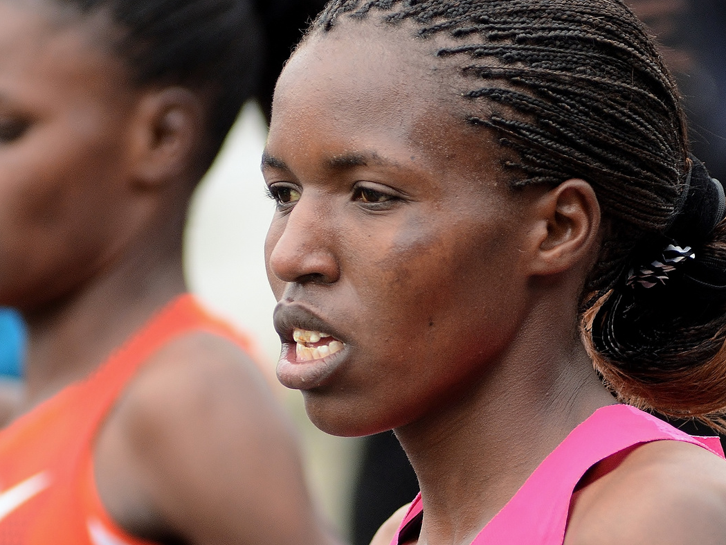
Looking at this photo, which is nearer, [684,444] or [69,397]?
[684,444]

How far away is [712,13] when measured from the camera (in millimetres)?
10708

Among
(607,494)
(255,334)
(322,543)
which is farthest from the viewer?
(255,334)

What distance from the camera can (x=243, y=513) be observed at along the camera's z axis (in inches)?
188

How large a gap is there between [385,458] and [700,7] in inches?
105

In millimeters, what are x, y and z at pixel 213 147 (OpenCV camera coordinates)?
(-299, -251, 5887)

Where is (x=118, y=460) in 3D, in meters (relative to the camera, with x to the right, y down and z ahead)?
(-0.42, 0.32, 5.01)

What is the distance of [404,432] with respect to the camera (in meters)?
3.62

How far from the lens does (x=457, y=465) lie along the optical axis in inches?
140

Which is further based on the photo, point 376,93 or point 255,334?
point 255,334

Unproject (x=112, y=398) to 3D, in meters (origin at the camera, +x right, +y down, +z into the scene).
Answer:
(-0.44, 0.22, 5.20)

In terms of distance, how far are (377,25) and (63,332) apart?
2401 mm

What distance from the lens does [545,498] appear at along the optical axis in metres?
3.32

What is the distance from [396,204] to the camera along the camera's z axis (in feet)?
11.0

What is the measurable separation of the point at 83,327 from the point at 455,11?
2420mm

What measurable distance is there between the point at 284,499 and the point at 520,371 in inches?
55.2

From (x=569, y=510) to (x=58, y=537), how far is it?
76.0 inches

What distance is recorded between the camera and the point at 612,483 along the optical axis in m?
3.21

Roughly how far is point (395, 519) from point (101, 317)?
1619 mm

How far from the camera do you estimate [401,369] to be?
3.37 meters

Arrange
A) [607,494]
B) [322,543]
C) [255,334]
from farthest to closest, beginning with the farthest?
[255,334], [322,543], [607,494]

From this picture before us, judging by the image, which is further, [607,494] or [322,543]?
[322,543]

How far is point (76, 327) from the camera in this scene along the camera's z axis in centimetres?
571
